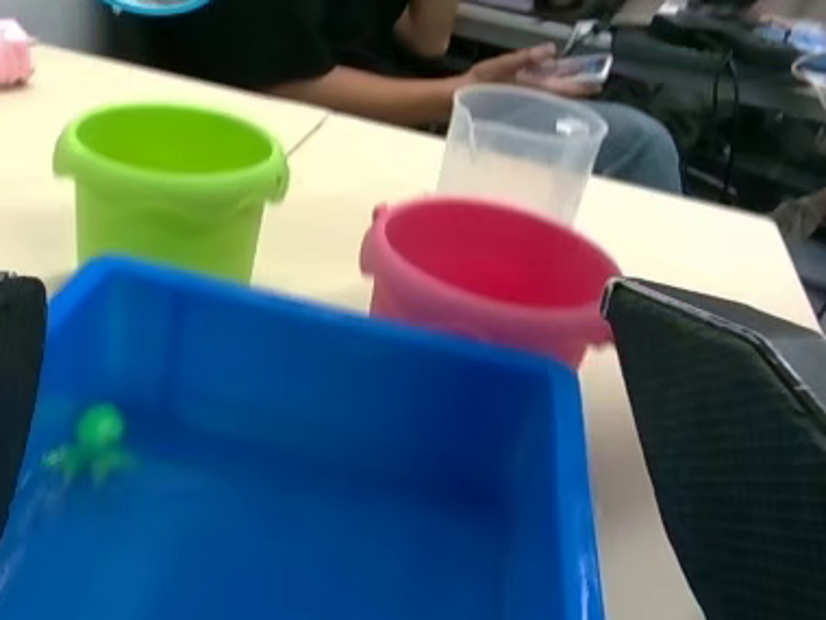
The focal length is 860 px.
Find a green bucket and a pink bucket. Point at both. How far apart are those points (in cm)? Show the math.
Green bucket: at (138, 186), depth ≈ 37.4 cm
Pink bucket: at (490, 244), depth ≈ 39.5 cm
Difference in the image plane ≈ 16.1 cm
Depth difference = 39.5 - 37.4 = 2.1 cm
Straight-line distance = √(difference in the image plane² + depth difference²) = √(16.1² + 2.1²) = 16.2 cm
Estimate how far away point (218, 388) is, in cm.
33.5
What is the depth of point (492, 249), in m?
0.40
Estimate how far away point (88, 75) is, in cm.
79.2
